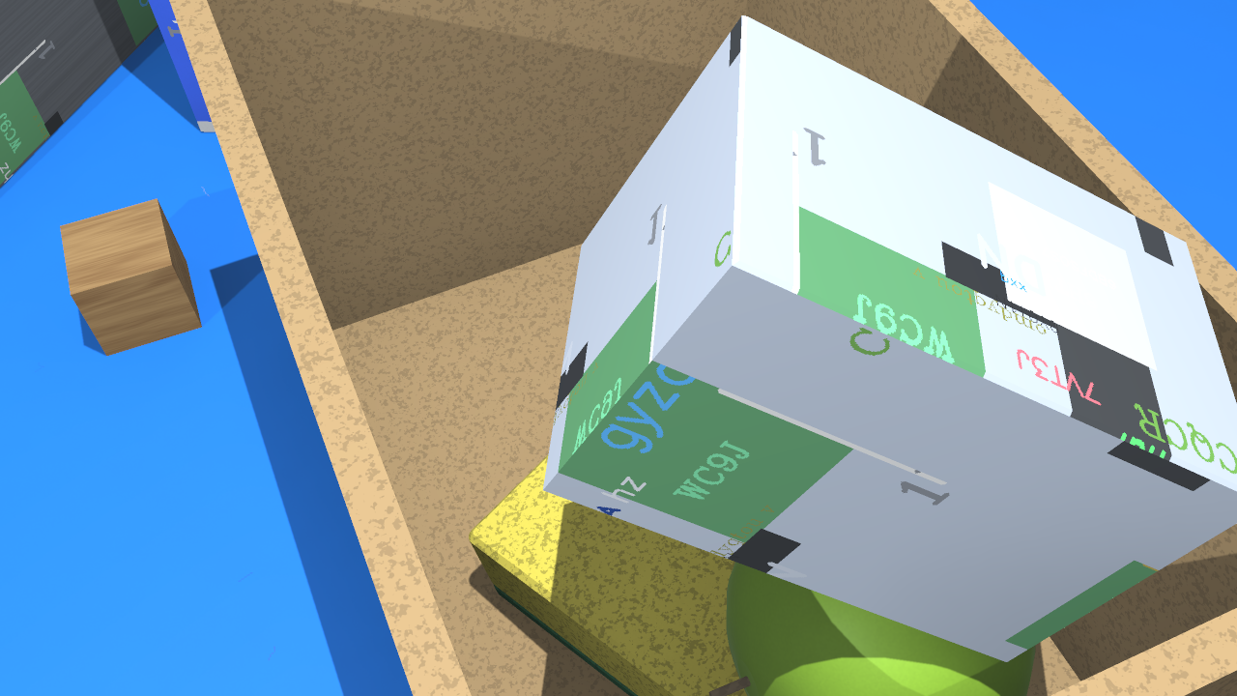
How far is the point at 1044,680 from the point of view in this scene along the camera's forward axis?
40.2 centimetres

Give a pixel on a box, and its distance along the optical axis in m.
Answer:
(889, 360), 0.211 m

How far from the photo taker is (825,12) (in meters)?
0.406

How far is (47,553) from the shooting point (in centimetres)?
44.7

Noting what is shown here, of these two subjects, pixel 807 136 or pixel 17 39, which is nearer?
pixel 807 136

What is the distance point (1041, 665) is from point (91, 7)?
486 millimetres

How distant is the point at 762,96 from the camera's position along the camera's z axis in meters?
0.230

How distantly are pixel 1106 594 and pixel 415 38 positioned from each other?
0.896 ft

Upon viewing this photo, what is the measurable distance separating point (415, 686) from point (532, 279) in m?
0.293

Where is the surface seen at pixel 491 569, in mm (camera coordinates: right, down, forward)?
(-41, 71, 408)

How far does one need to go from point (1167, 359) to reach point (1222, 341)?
5.0 cm

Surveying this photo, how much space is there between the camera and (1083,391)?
0.729 ft

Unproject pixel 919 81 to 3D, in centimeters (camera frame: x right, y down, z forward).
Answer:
(8.7, -7.7, 36.6)

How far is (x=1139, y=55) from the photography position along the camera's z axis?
0.584 metres

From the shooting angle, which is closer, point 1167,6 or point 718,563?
point 718,563

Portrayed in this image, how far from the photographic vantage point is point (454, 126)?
0.448m

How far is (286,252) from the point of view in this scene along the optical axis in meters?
0.299

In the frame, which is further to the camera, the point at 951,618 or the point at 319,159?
the point at 319,159
